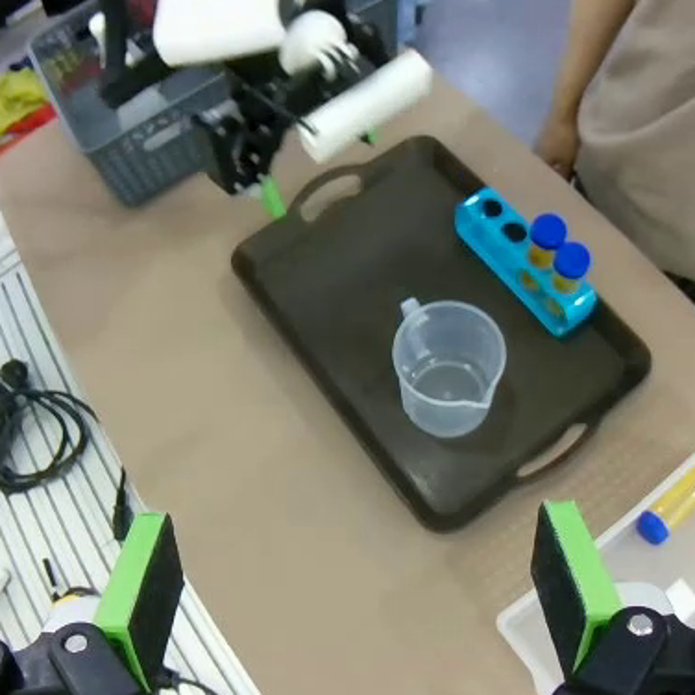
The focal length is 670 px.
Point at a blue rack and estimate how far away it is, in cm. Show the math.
Pixel: (490, 228)
Edges: (463, 201), (582, 320)
Apparent size = sqrt((582 - 463)^2 + (320 - 201)^2) = 168 px
True size ≈ 17.5 cm
Depth = focal length * true size / apparent size = 670 * 17.5 / 168 = 69.8 cm
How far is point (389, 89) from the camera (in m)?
0.338
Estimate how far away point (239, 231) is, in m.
0.787
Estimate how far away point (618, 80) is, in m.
0.693
